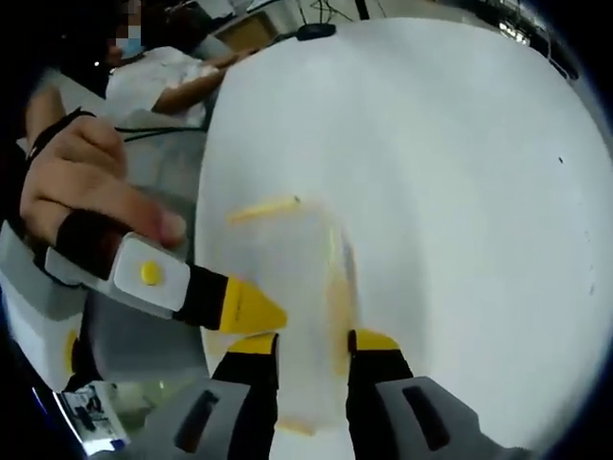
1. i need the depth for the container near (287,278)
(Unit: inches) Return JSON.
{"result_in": 8.2}
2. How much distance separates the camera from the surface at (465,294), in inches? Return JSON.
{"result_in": 5.7}
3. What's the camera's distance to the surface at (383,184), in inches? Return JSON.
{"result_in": 7.6}
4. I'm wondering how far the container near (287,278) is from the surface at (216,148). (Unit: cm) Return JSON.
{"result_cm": 25.3}
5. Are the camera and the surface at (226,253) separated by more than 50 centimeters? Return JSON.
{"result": false}
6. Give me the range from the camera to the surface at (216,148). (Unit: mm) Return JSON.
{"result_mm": 297}
